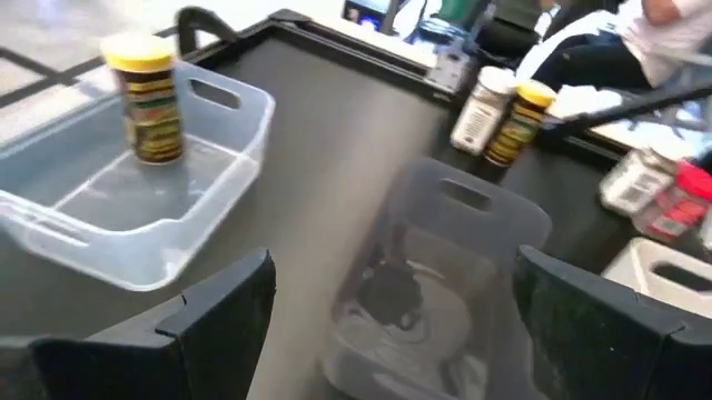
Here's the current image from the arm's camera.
**Question:** Where would you grab the white-capped jar at (483, 110), its left or right side, to pull it in toward the middle of the image?
**Answer:** left

**Question:** To shift a digital zoom from framing the yellow-capped jar at (137, 53) to framing the white-capped jar at (483, 110), which horizontal direction must the view pan in the image, left or right?
**Answer:** right

**Question:** Towing the white-capped jar at (483, 110) and the yellow-capped jar at (137, 53) away from the lens together, is the white-capped jar at (483, 110) the trailing one?
**Answer:** no

**Question:** If the image centre were the origin and the x-axis pointed left, would the yellow-capped jar at (137, 53)'s x value be negative or positive?
**Answer:** positive

